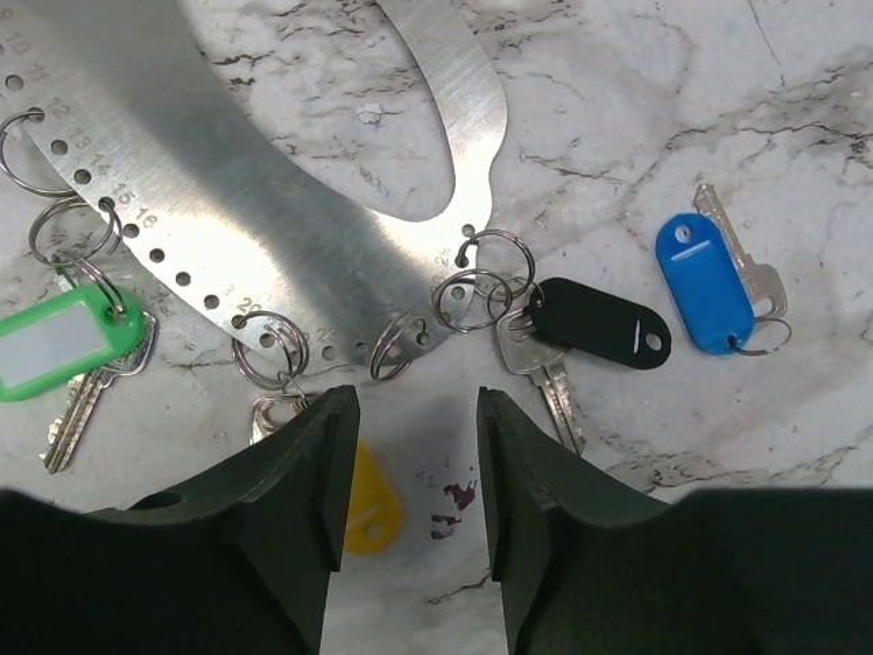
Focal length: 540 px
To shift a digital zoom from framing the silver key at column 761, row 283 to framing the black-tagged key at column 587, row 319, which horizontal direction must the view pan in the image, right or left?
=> left
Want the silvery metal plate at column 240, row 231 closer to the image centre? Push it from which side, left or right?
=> left
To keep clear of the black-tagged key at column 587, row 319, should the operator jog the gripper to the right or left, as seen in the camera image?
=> left
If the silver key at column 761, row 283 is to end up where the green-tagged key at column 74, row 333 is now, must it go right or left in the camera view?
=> left
